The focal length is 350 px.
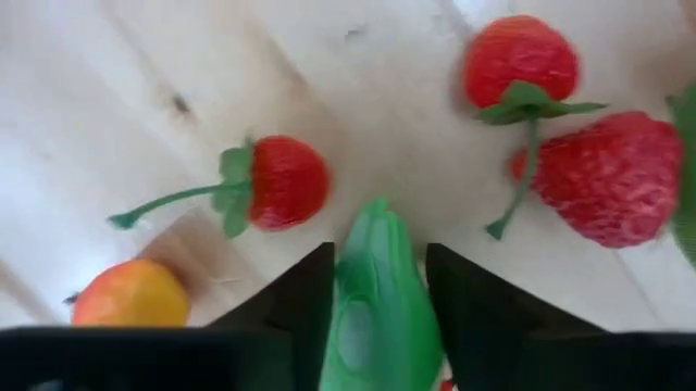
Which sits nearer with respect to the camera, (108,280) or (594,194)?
(594,194)

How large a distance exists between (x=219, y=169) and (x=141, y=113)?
0.028 m

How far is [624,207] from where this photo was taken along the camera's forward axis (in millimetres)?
76

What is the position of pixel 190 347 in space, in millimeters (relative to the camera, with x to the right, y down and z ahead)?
(-16, 15, 35)

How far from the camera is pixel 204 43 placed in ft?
0.321

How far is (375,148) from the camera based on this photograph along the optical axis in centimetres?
10.3

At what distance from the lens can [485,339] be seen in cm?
6.8

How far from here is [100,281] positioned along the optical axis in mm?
100

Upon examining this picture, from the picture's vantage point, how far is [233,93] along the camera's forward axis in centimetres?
10.1

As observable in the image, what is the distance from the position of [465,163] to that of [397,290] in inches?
1.68

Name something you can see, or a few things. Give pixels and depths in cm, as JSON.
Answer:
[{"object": "strawberry", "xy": [609, 177], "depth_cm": 7.7}, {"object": "green fruit", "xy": [376, 299], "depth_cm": 8.7}, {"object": "green stem", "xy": [182, 197], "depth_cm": 11.1}]

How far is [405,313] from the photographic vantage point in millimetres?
86

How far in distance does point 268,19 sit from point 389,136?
0.151ft

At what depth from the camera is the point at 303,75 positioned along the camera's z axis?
3.89 inches

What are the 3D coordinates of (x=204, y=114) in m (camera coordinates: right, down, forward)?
(-0.042, -0.024, 0.104)

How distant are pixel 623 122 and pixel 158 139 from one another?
12.4 cm

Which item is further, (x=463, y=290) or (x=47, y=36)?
(x=47, y=36)
